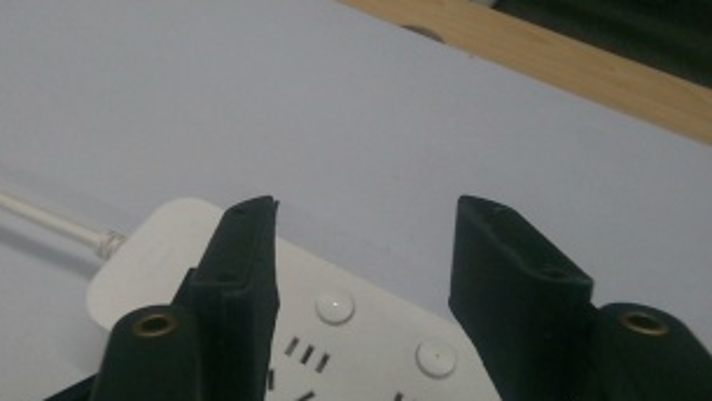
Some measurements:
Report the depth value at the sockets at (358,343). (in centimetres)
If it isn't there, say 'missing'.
18.8 cm.
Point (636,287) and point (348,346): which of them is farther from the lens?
Point (636,287).
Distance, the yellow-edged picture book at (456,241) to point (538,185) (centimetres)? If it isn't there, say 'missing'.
missing
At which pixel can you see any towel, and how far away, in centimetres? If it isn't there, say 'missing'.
missing
